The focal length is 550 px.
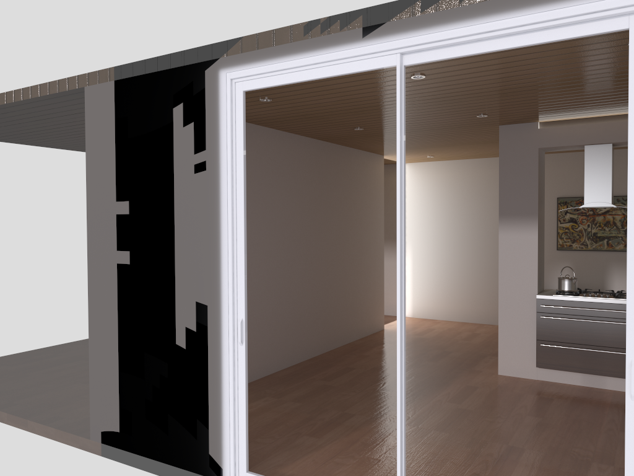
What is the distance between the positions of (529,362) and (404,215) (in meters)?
3.71

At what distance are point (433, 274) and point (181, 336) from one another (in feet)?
21.0

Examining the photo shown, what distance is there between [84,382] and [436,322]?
5.55 metres

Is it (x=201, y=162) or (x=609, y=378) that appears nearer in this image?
(x=201, y=162)

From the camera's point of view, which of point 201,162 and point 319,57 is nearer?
point 319,57

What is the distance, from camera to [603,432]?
14.2 feet

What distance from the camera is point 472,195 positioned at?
9.02 m

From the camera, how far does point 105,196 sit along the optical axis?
4.07 meters

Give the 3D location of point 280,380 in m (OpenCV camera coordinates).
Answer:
(-0.38, 1.51, 5.80)

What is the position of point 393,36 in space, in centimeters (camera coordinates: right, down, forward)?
(39, -104, 284)

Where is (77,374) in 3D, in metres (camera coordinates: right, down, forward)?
(-2.66, 1.51, 6.10)

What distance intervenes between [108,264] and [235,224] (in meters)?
1.24

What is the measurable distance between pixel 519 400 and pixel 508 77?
9.69 ft

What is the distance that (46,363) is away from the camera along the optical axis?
6569 mm

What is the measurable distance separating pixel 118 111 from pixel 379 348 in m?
4.65

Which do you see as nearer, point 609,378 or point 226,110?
point 226,110

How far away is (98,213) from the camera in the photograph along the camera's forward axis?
13.5 feet

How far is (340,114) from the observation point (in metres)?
5.26

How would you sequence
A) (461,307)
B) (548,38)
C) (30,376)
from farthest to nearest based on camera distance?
(461,307) → (30,376) → (548,38)

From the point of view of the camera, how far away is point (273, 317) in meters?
6.08

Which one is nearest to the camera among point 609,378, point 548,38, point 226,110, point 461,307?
point 548,38

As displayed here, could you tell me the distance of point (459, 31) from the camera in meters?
2.66

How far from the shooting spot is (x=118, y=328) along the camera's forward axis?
403 centimetres
